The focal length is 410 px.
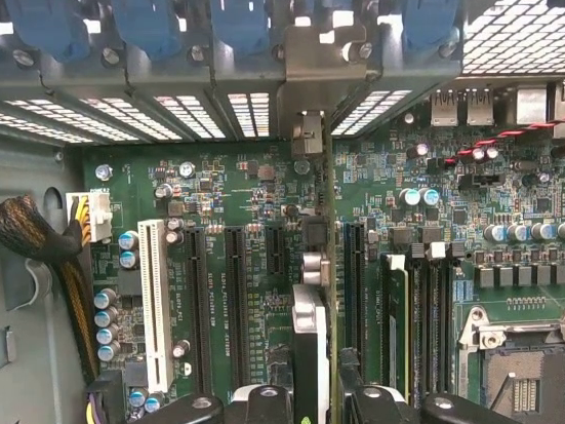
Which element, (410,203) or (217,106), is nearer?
(217,106)

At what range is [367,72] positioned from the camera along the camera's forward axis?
10.2cm

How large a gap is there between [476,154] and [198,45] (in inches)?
6.10

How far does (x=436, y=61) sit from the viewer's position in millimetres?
101

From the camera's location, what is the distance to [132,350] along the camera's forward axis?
20.9 centimetres

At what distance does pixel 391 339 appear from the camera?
203mm

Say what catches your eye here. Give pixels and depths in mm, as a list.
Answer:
- motherboard (229,183): 209 mm
- gpu (309,322): 143 mm

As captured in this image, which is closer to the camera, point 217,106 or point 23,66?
point 23,66

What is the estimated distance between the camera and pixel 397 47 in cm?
10.0

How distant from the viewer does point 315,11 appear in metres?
0.09

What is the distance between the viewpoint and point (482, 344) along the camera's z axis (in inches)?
8.29

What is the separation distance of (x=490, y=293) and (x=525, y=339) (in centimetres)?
3.2

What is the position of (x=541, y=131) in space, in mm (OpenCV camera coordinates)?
(121, -37, 187)

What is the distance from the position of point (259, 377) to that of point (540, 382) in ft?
0.51

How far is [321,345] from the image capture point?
141 millimetres

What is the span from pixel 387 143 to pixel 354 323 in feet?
0.31

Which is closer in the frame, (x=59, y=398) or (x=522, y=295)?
(x=59, y=398)

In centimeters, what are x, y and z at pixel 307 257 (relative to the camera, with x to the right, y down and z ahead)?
(0.9, 1.7, 15.1)
